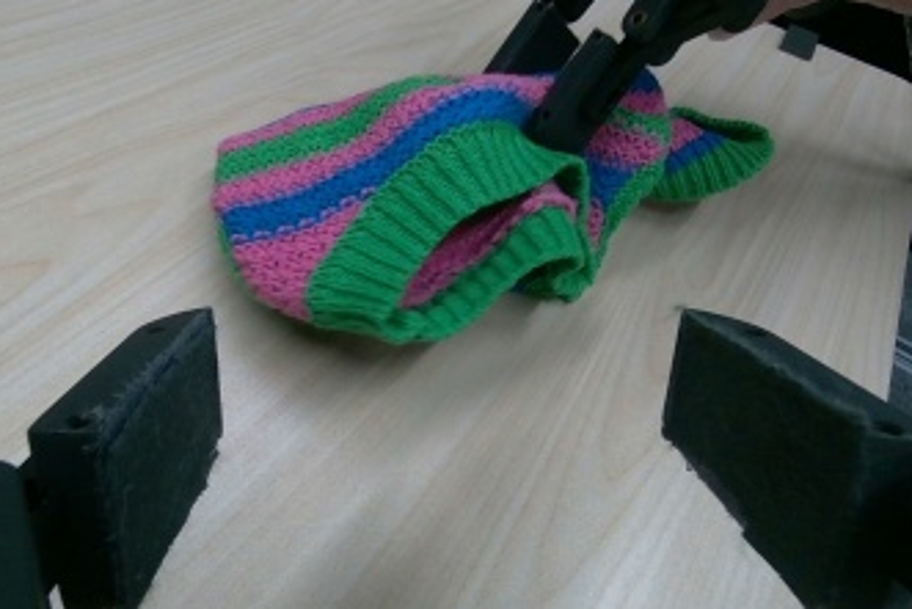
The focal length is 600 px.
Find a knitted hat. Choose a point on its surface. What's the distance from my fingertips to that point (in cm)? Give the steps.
Where the fingertips would meet: pixel (445, 340), depth ≈ 11.2 cm
Knitted hat: pixel (400, 213), depth ≈ 15.9 cm
Ahead = object depth - fingertip depth = 15.9 - 11.2 = 4.7 cm
Right of the fingertips ≈ -0.7 cm
Down from the fingertips ≈ -3.1 cm
Straight-line distance = √(ahead² + right² + down²) = √(4.7² + (-0.7)² + (-3.1)²) = 5.7 cm
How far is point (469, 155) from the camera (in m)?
0.16
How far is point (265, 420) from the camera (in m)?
0.16
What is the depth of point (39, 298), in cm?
17.2
